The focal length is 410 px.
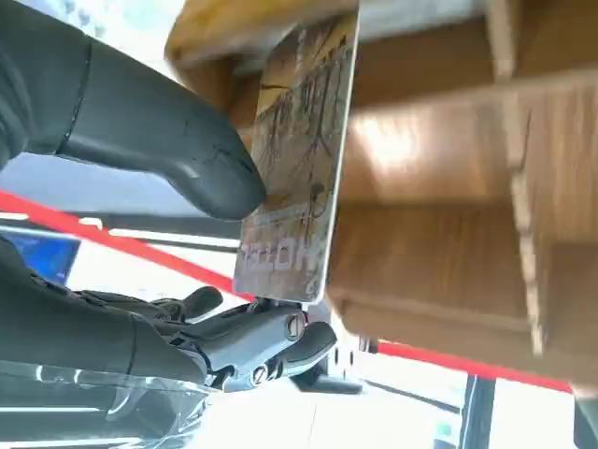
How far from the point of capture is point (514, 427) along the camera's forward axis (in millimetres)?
2912

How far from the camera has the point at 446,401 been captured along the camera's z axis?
123.44 inches

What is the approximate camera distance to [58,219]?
0.71m

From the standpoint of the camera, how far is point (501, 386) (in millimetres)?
3038

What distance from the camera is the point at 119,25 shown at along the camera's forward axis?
0.18 metres

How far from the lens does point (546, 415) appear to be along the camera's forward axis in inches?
112.61

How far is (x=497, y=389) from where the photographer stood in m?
3.04
